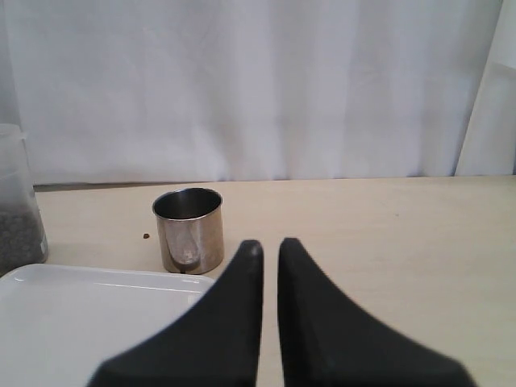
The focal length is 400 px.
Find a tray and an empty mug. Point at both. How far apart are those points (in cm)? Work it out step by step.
Tray: pixel (81, 323), depth ≈ 41.5 cm
Empty mug: pixel (187, 230), depth ≈ 45.9 cm
Offset across the image ≈ 13.5 cm
Depth offset = 45.9 - 41.5 = 4.4 cm
Total distance = √(offset across the image² + depth offset²) = √(13.5² + 4.4²) = 14.2 cm
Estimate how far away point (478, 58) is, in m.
0.649
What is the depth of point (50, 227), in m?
0.605
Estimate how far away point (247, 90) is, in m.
0.668
